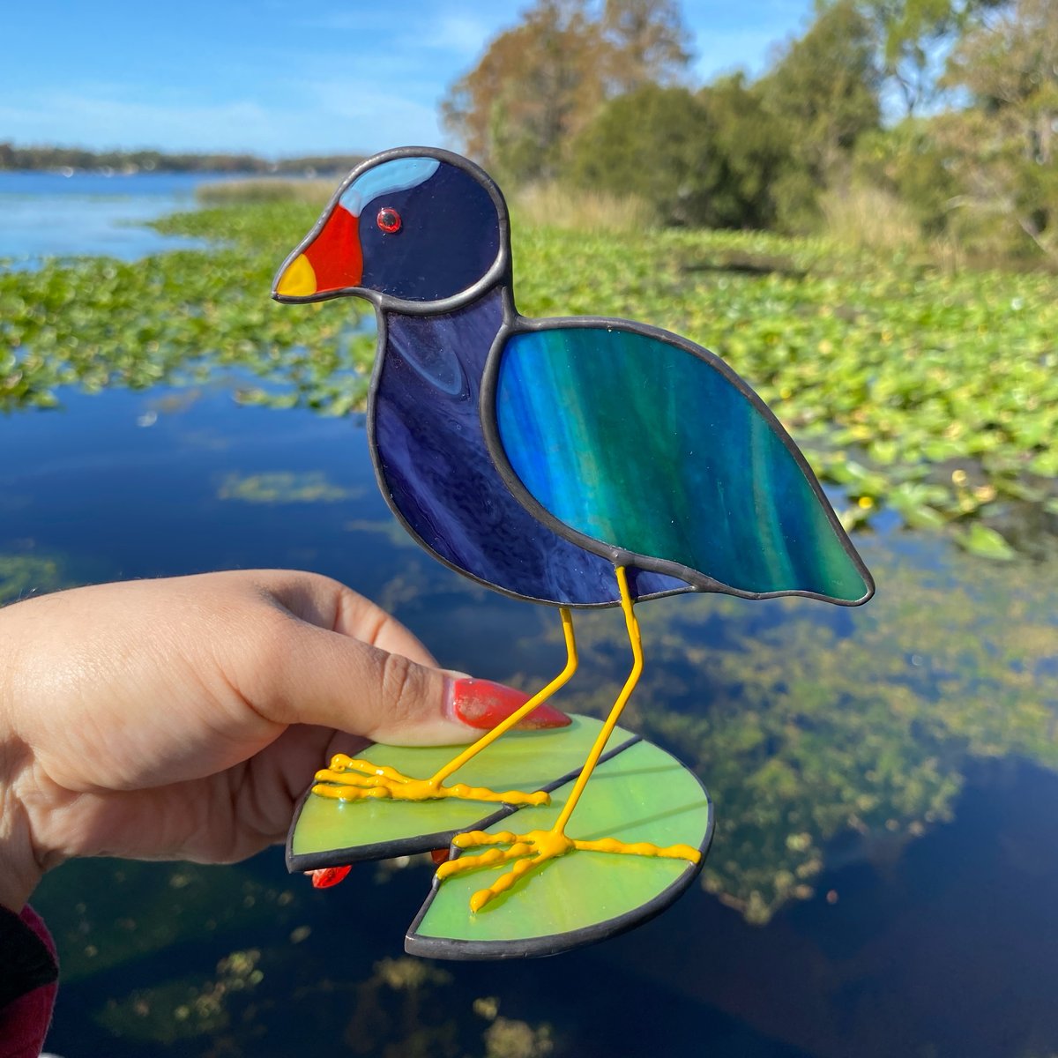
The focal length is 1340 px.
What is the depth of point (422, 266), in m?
0.319
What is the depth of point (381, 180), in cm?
31.5
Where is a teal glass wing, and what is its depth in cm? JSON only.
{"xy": [666, 460], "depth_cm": 32.2}
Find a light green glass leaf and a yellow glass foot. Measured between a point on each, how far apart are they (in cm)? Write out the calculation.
Light green glass leaf: at (435, 818), depth ≈ 33.8 cm
Yellow glass foot: at (539, 855), depth ≈ 32.8 cm
Offset in the image plane ≈ 2.7 cm
Depth offset = 33.8 - 32.8 = 1.0 cm
Straight-line distance = sqrt(offset in the image plane^2 + depth offset^2) = sqrt(2.7^2 + 1.0^2) = 2.9 cm
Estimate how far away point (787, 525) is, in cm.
32.7
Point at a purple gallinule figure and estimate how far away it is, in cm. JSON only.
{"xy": [548, 454], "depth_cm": 32.6}
